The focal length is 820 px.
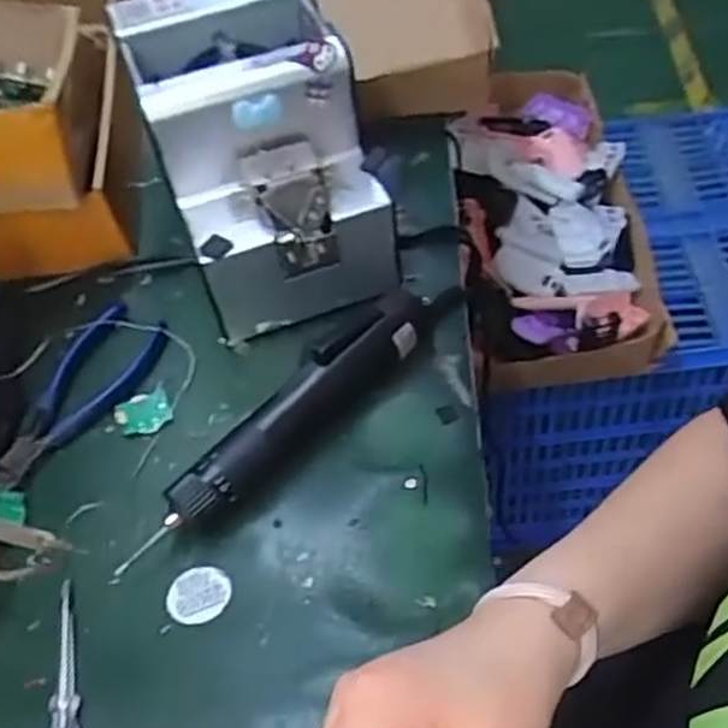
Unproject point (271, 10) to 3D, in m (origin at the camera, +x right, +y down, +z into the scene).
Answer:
(-0.058, -0.225, 0.556)

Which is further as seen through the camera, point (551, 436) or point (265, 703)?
point (551, 436)

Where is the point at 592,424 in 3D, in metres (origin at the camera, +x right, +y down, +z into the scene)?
(0.290, 0.076, 1.015)

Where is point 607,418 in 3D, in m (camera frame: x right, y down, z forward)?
(0.305, 0.068, 1.006)

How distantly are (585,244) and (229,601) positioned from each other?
2.277 feet

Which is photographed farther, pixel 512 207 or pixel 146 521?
pixel 512 207

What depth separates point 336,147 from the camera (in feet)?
1.88

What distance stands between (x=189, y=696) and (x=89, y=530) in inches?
4.50

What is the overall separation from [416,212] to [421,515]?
0.852 ft

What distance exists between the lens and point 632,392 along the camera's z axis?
3.180ft

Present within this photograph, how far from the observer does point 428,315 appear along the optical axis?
0.54 metres

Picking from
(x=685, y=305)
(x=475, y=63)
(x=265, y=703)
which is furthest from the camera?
(x=685, y=305)

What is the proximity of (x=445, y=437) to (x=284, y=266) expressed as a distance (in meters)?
0.15

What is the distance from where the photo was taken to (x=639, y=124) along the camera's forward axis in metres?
1.17

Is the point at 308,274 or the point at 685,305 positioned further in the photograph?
the point at 685,305

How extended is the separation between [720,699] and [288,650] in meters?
0.22

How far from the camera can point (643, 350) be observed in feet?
2.90

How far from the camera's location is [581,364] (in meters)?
0.88

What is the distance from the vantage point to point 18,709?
0.42m

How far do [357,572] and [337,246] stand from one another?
0.20 m

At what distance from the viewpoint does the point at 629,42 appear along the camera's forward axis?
210.7 centimetres

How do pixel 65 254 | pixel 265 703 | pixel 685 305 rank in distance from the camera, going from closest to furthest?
pixel 265 703 < pixel 65 254 < pixel 685 305

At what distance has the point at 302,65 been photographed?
0.50 meters
